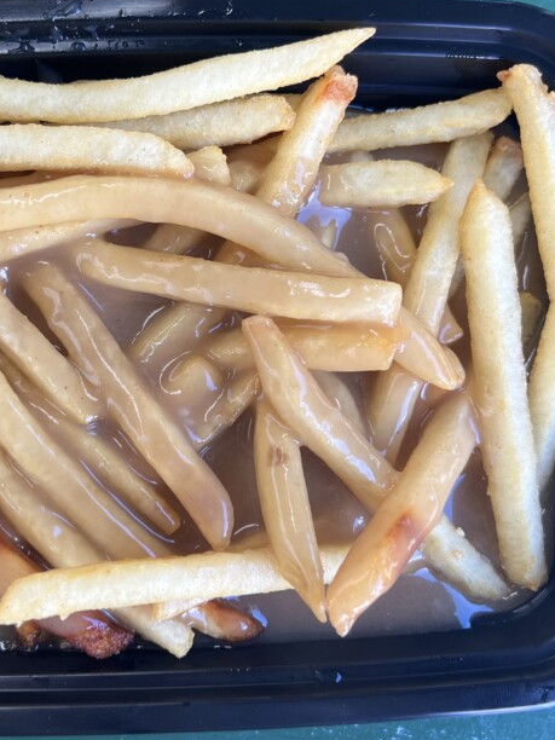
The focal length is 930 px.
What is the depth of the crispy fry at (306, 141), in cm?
20.2
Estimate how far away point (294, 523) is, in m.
0.194
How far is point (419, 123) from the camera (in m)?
0.200
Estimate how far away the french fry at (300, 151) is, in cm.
20.2
